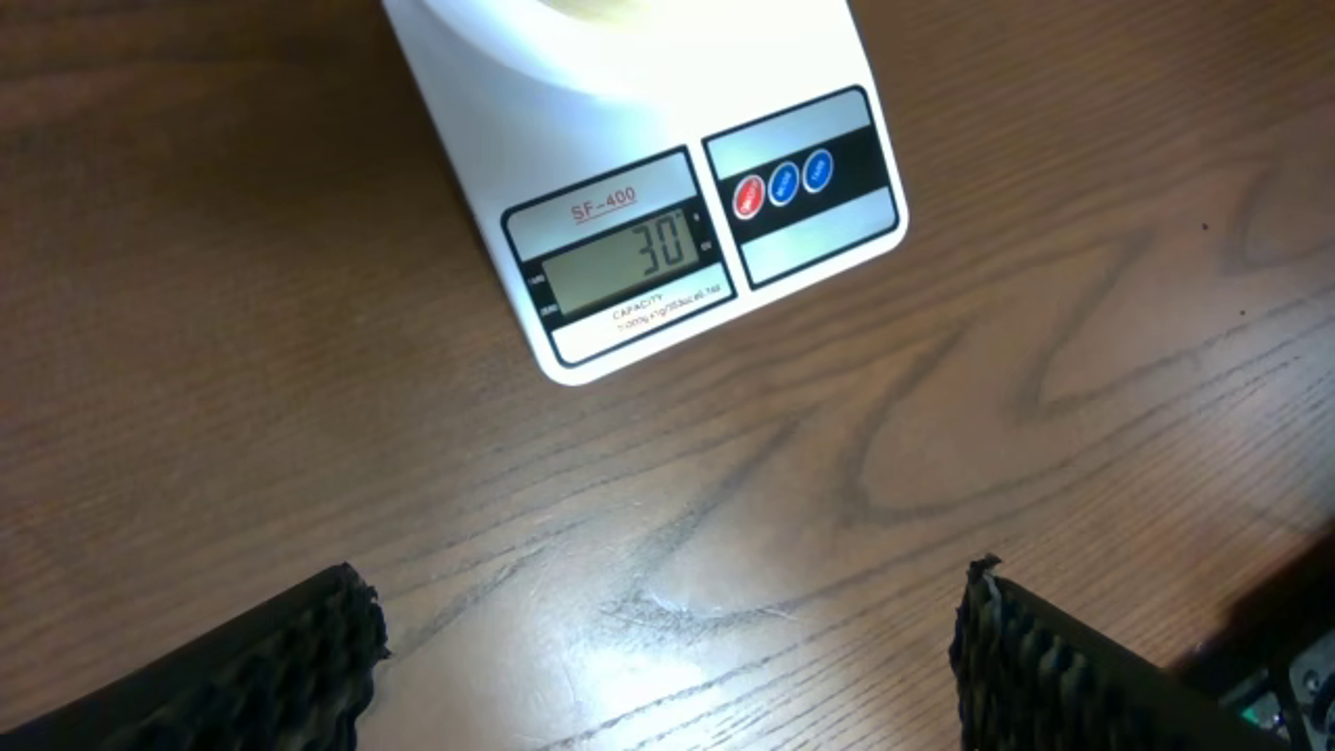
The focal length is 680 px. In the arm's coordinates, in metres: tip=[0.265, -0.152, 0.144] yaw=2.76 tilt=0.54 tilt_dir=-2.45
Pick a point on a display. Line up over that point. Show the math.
Display: at (641, 253)
Spot straight below the gripper: (552, 475)
Gap right in the picture ≈ 0.027 m
Gap up in the picture ≈ 0.078 m
Picture right, in the arm's axes = (cos(yaw), sin(yaw)) = (cos(2.76), sin(2.76)) = (-0.928, 0.372)
Picture up, in the arm's axes = (-sin(yaw), cos(yaw)) = (-0.372, -0.928)
Move = gap right × picture right + gap up × picture up = 0.027 × (-0.928, 0.372) + 0.078 × (-0.372, -0.928) = (-0.054, -0.062) m
Target = tip + move = (0.265, -0.152) + (-0.054, -0.062) = (0.211, -0.214) m
Length of the move = √((-0.054)² + (-0.062)²) = 0.082 m
Lined up before moving (within 0.02 m)? 0.082 ≥ 0.02, so no
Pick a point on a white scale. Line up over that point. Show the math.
White scale: at (670, 149)
Spot straight below the gripper: (552, 475)
Gap right in the picture ≈ 0.036 m
Gap up in the picture ≈ 0.112 m
Picture right, in the arm's axes = (cos(yaw), sin(yaw)) = (cos(2.76), sin(2.76)) = (-0.928, 0.372)
Picture up, in the arm's axes = (-sin(yaw), cos(yaw)) = (-0.372, -0.928)
Move = gap right × picture right + gap up × picture up = 0.036 × (-0.928, 0.372) + 0.112 × (-0.372, -0.928) = (-0.075, -0.091) m
Target = tip + move = (0.265, -0.152) + (-0.075, -0.091) = (0.190, -0.243) m
Length of the move = √((-0.075)² + (-0.091)²) = 0.118 m
Lined up before moving (within 0.02 m)? 0.118 ≥ 0.02, so no
